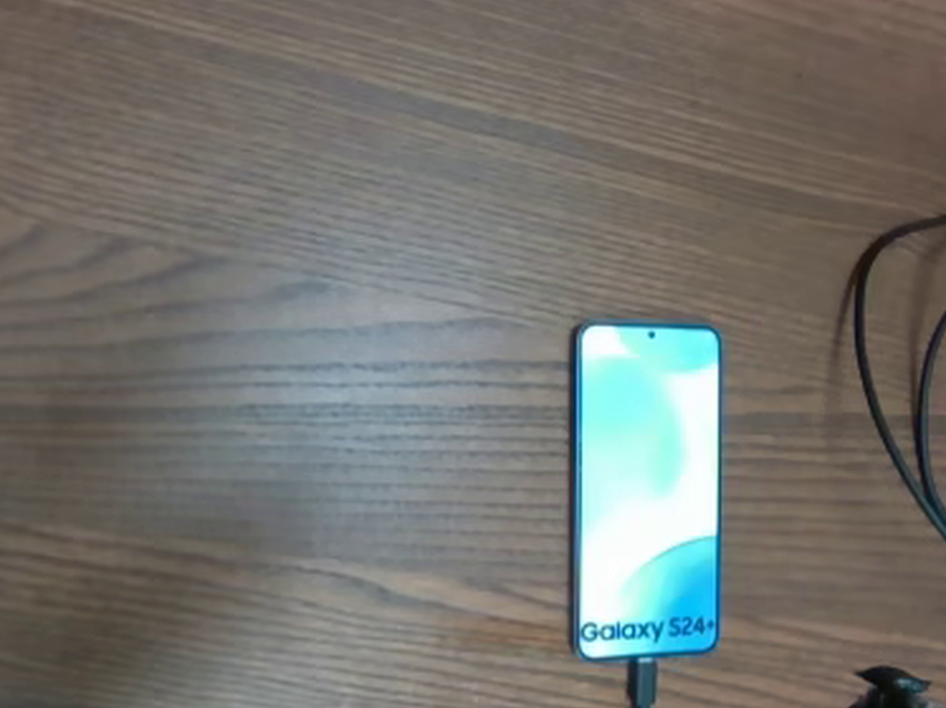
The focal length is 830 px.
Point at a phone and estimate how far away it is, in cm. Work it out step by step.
Position in the image: (646, 367)
Edges: (646, 324), (646, 656)
Apparent size = 656 - 324 = 332 px
Physical size: about 15.7 cm
Depth = focal length * physical size / apparent size = 830 * 15.7 / 332 = 39.2 cm
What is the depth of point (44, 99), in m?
0.331
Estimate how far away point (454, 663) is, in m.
0.376
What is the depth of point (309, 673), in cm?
36.1
